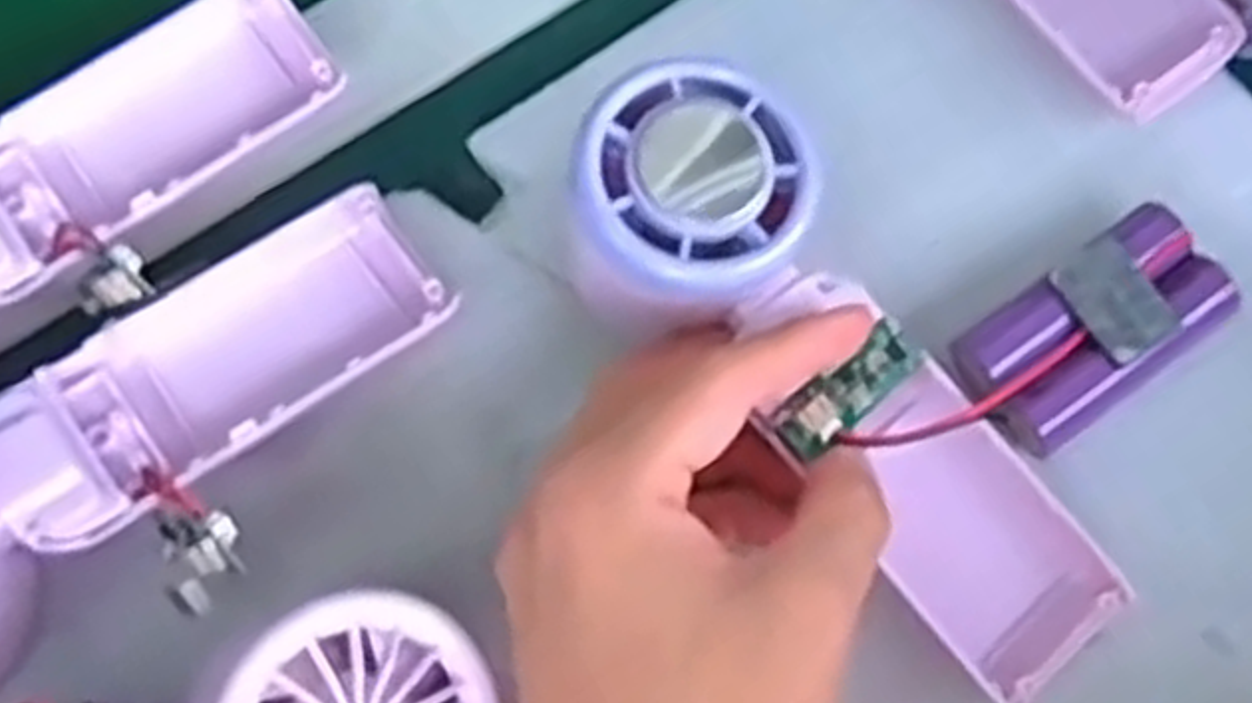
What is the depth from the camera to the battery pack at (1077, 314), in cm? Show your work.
Opposite edges: (968, 393), (1190, 232)
Physical size across the line of sight ~ 6.7 cm
Size in pixels = sqrt((1190 - 968)**2 + (393 - 232)**2) = 274 px
Focal length ~ 1420 px
Depth = focal length * physical size / size in pixels = 1420 * 6.7 / 274 = 34.7 cm
